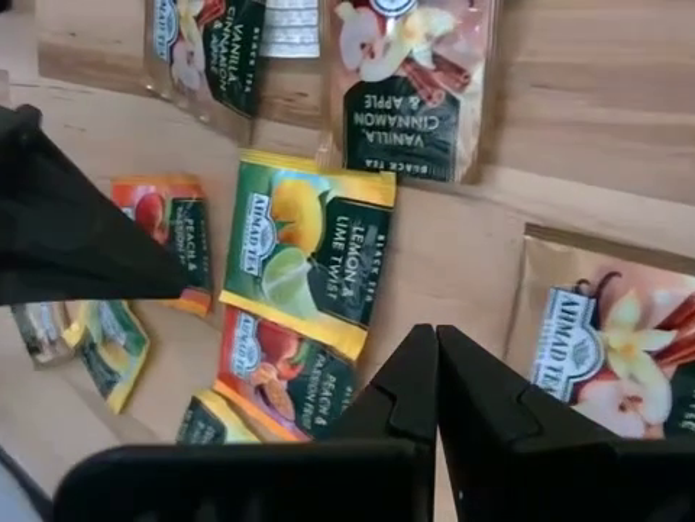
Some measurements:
Input: Who's closer to the camera, the spot at (388, 237) or the spot at (601, 96)?
Output: The spot at (601, 96) is closest.
Input: How much farther away does the spot at (248, 248) sit than the spot at (437, 55)?
Output: 63 millimetres more distance.
Input: Can you tell me whether the spot at (396, 139) or the vanilla-cinnamon sachet located at (678, 367) is closer to the camera?
Output: That would be the vanilla-cinnamon sachet located at (678, 367).
Input: Guess how far the spot at (537, 231) is from the lens.
Output: 129 millimetres or so.
Input: is the spot at (526, 347) closer than 70 millimetres to the camera
Output: no
Input: Give me the direct distance from the spot at (526, 347) to the vanilla-cinnamon sachet located at (678, 367).
Output: I'd say 39 millimetres.
